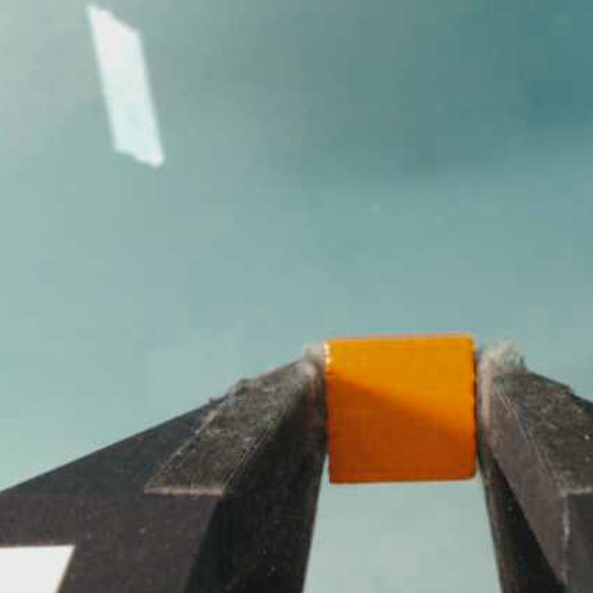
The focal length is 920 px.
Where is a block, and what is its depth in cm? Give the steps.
Pixel: (399, 406)
Opposite edges: (399, 337), (404, 482)
Size in pixels = √((404 - 399)² + (482 - 337)²) = 145 px
True size ≈ 2.4 cm
Depth = focal length × true size / size in pixels = 920 × 2.4 / 145 = 15.2 cm
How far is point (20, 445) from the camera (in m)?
0.257
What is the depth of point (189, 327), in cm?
25.0
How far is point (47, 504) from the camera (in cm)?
9.2
